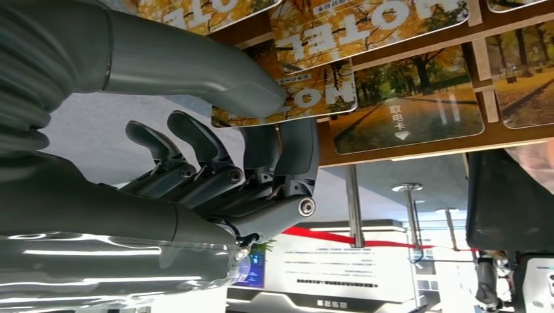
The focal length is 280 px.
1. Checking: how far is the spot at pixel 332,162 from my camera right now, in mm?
Approximately 131mm
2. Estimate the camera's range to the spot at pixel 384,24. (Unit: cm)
Approximately 8.0cm
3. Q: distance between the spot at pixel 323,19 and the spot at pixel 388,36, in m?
Approximately 0.019m
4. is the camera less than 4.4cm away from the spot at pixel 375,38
Nope
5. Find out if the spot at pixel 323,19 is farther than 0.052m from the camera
Yep
